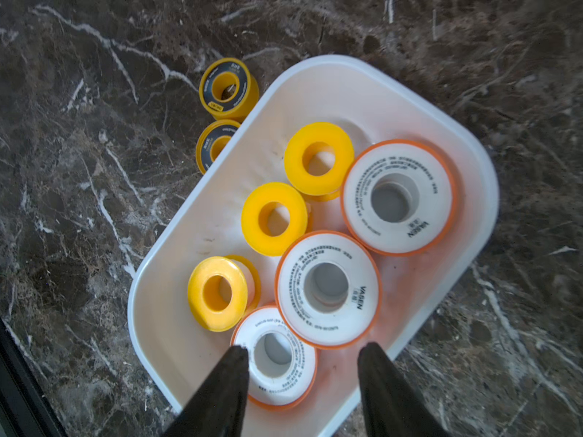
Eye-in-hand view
Let me know the depth of point 107,247. (in cm) Just the number.

27.8

how much farther is point 313,247 compared to point 422,318
(in cm) Just the number.

3.5

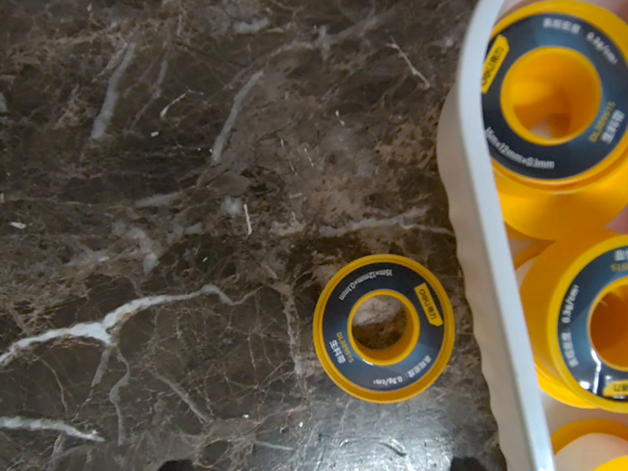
Let me know the depth of point 425,441. (in cm) Just the number.

16.9

